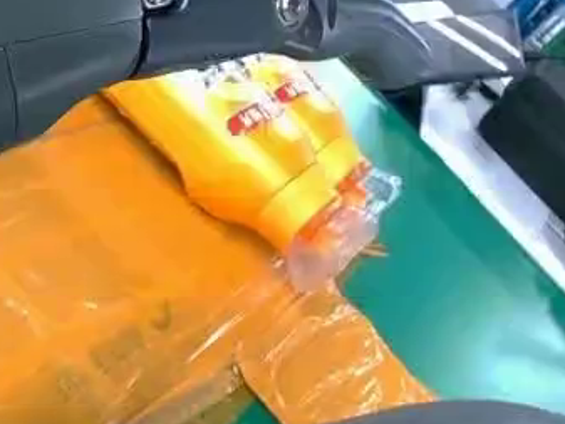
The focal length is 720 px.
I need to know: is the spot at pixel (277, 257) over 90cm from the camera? No
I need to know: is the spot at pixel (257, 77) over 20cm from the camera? Yes
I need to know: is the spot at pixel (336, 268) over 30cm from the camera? Yes
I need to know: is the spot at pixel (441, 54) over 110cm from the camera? No
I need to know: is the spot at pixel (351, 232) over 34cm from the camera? Yes
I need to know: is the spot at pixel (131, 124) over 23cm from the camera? Yes
